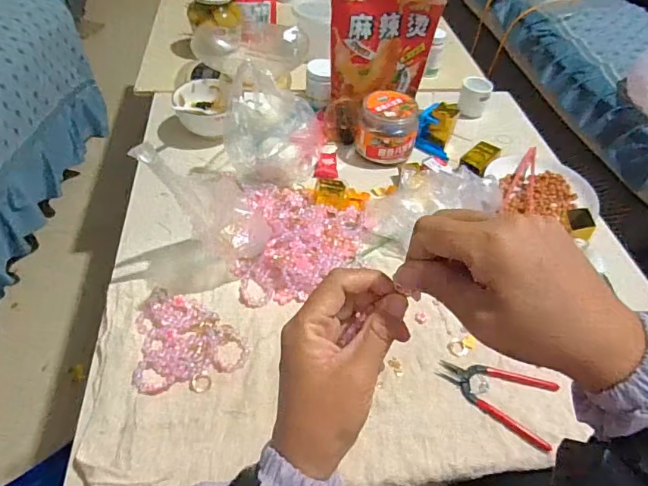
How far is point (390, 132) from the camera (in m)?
0.804
